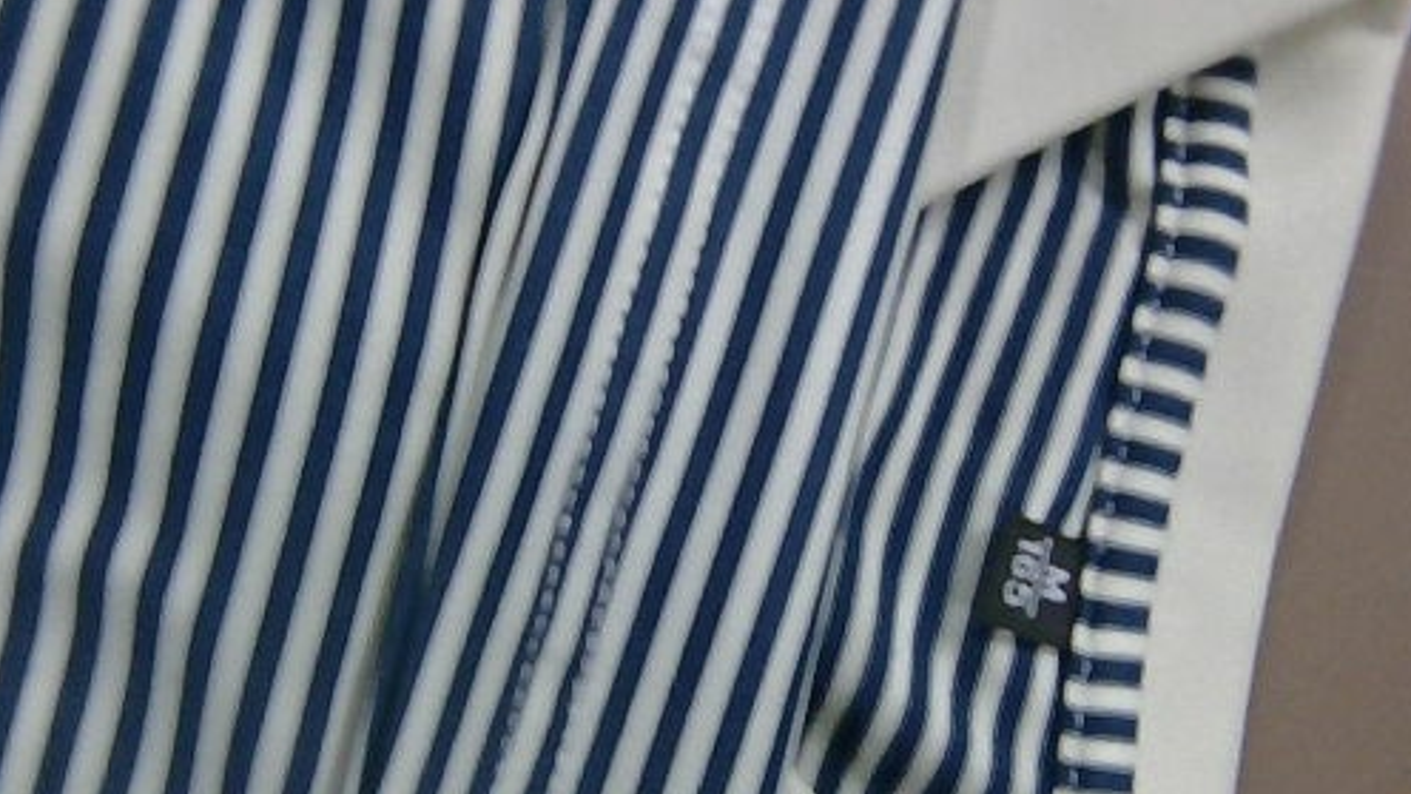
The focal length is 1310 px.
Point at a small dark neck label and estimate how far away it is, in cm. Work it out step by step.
Position in the image: (1028, 596)
Edge pixels: (1017, 634), (1047, 527)
Size in the image = √((1047 − 1017)² + (634 − 527)²) = 111 px
Real size ≈ 1.4 cm
Depth = focal length × real size ÷ size in the image = 1310 × 1.4 ÷ 111 = 16.5 cm
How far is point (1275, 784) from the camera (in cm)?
17.7
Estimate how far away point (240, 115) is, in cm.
13.2
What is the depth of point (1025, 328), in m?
0.162
